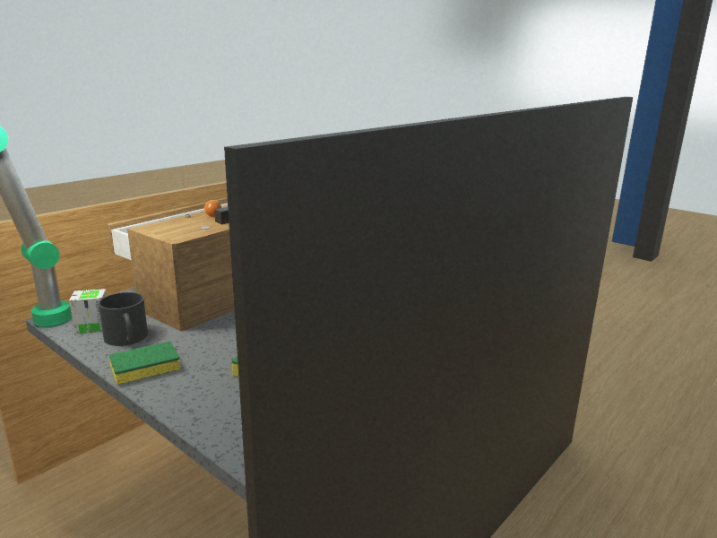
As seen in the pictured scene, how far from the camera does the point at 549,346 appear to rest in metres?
1.51

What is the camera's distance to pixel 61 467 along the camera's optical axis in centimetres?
175.6

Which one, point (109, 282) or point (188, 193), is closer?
point (109, 282)

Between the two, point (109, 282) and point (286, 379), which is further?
point (109, 282)

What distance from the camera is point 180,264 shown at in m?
1.19

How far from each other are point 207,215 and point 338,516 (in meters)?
0.76

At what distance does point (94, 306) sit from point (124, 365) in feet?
0.73

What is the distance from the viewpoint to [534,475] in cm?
169.5

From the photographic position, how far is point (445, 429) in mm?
1160

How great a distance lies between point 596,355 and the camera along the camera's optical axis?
2.48 metres

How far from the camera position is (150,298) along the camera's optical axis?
127.3 centimetres

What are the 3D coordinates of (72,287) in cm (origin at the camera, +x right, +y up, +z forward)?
(-82.6, -5.3, 166.1)

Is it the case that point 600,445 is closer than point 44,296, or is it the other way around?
point 44,296

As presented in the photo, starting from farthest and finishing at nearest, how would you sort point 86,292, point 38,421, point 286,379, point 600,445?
point 600,445, point 38,421, point 86,292, point 286,379

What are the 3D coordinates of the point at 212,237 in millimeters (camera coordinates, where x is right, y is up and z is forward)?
(-313, 68, 1236)

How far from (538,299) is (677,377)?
133.3 centimetres

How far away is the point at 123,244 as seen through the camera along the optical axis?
133.5cm

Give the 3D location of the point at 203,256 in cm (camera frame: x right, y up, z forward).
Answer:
(-33.2, 2.6, 122.8)

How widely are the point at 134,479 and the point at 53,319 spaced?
0.71m

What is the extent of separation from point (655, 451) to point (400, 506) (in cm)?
119.8

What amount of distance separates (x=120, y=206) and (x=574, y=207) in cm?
127.4

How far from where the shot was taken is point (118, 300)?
1215mm

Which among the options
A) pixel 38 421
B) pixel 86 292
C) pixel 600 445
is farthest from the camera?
pixel 600 445
